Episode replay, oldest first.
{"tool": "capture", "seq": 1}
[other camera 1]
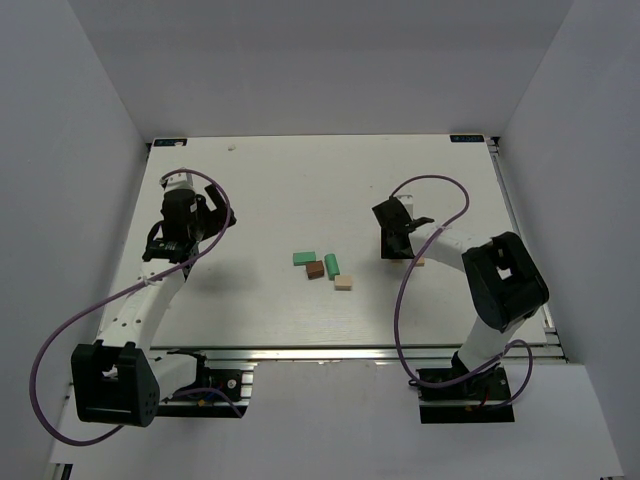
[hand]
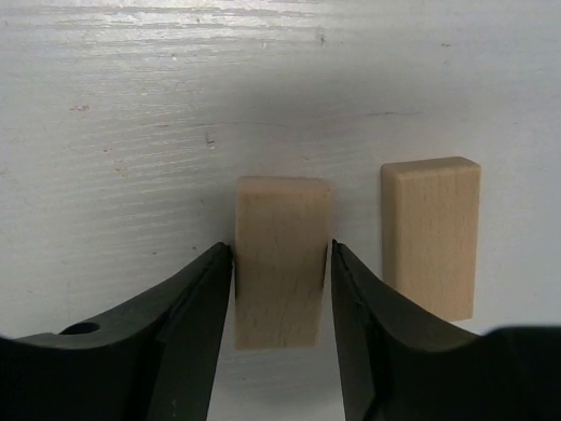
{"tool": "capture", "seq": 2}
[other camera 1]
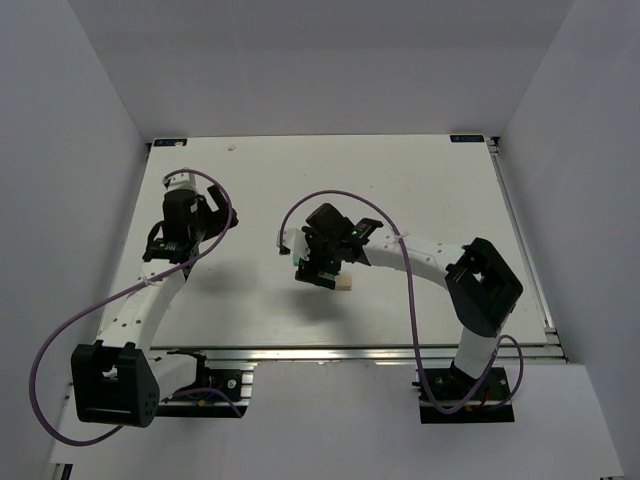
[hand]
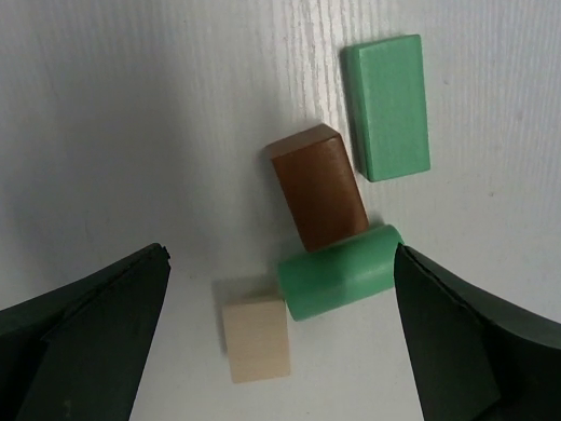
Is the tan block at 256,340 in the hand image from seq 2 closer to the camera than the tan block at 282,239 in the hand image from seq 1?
No.
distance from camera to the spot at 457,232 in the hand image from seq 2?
21.9 centimeters.
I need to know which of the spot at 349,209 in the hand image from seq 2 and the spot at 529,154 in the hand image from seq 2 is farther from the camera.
The spot at 529,154 in the hand image from seq 2.
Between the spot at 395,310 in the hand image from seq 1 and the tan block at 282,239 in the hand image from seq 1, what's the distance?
5.5 centimeters.
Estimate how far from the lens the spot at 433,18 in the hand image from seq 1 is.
13.0 centimeters.
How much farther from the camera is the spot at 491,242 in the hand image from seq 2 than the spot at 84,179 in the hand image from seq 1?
8.6 centimeters.
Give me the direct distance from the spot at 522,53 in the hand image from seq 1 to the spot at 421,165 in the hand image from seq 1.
5.0 centimeters.
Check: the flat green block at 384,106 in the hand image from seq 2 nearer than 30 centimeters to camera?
Yes.
